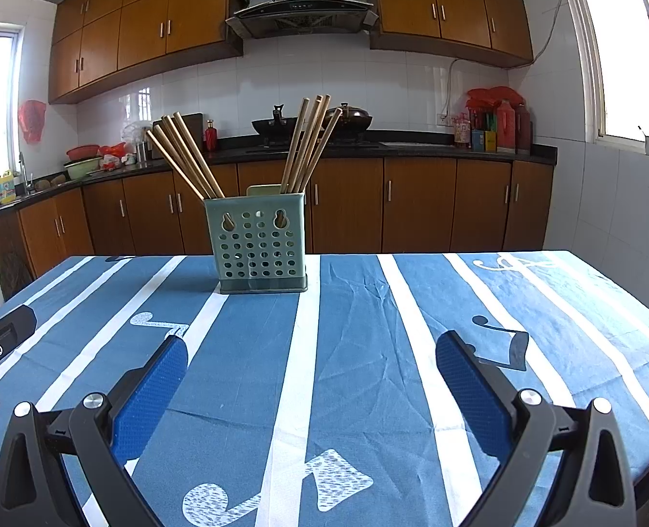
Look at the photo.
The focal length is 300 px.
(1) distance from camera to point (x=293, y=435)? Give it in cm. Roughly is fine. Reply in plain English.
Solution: The distance between the lens and point (x=293, y=435) is 21 centimetres.
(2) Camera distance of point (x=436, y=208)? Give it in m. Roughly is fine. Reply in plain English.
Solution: From where the picture was taken, point (x=436, y=208) is about 1.52 metres away.
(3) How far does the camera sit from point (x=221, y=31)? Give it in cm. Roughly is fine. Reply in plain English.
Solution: Seen from the camera, point (x=221, y=31) lies at a depth of 126 centimetres.
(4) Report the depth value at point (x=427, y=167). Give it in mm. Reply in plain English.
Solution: Measured from the camera, point (x=427, y=167) is 1424 millimetres away.
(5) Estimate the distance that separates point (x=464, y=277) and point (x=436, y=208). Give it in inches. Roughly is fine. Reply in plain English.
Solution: Straight-line distance, point (x=464, y=277) to point (x=436, y=208): 46 inches.
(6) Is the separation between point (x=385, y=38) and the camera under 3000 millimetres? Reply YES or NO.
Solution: YES
